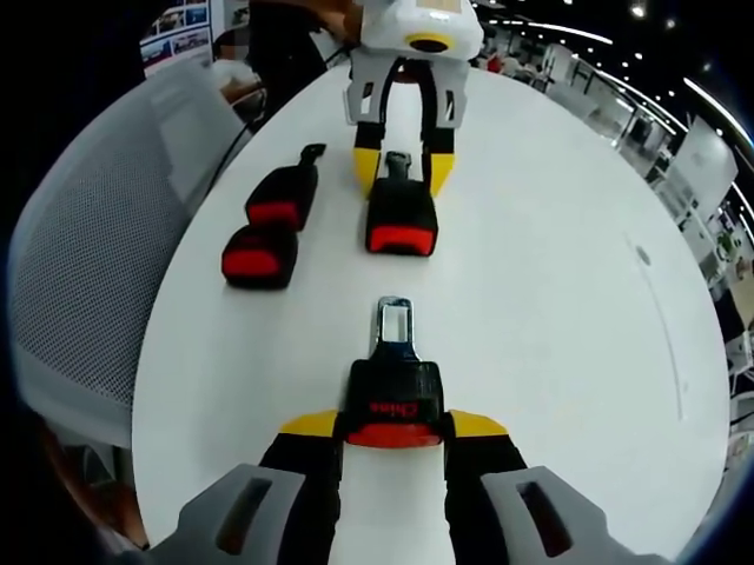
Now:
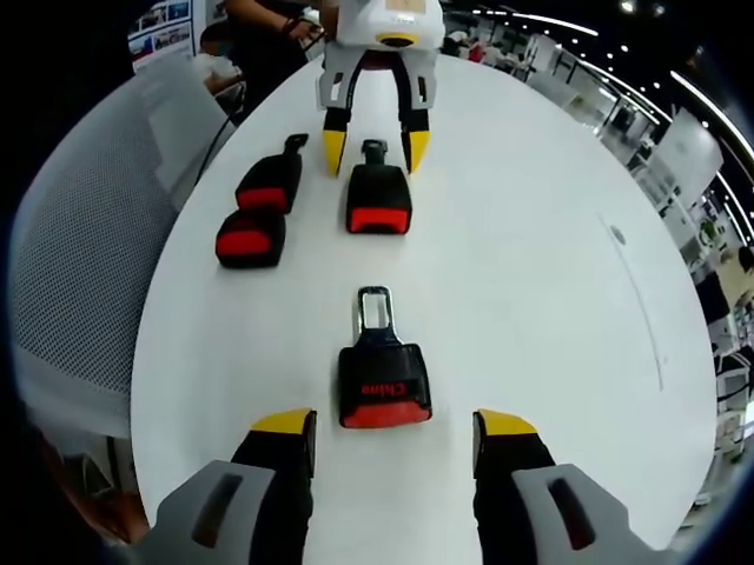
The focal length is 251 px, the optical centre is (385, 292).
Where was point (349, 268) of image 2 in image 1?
[367, 289]
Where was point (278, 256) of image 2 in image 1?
[288, 277]
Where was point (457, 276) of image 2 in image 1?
[483, 302]
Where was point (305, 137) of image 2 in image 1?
[323, 147]
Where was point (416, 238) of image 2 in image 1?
[440, 258]
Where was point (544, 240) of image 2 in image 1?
[572, 262]
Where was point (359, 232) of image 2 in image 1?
[380, 252]
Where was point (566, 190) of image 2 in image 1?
[591, 206]
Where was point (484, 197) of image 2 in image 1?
[511, 214]
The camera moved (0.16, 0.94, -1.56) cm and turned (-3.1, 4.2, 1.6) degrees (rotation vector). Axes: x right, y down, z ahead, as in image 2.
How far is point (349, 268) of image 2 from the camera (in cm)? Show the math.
Same point in image 1: (367, 289)
Lens distortion: small
With the camera's turn undone = (367, 289) rotated by (3.1, -4.2, -1.6) degrees = (348, 276)
Shift in y = 276 - 268 = 8 px, too small to triangulate
Depth by eye: about 19.0 cm
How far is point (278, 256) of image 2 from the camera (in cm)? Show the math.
Same point in image 1: (288, 277)
Lens distortion: too large to triangulate
Depth by eye: about 17.4 cm
